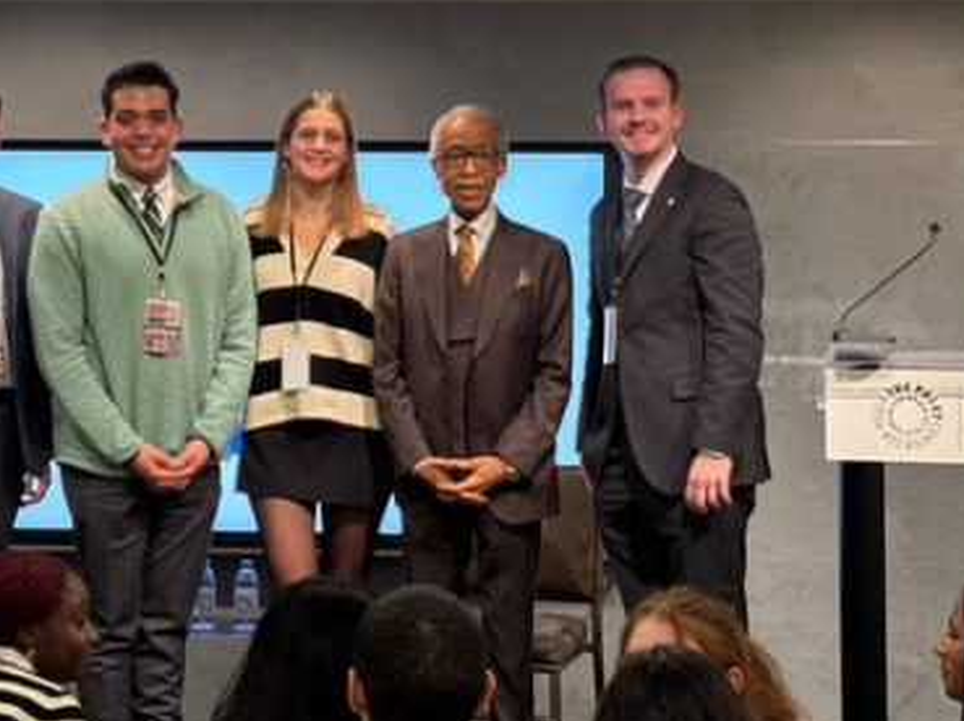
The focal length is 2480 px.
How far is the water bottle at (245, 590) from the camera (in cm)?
797.7
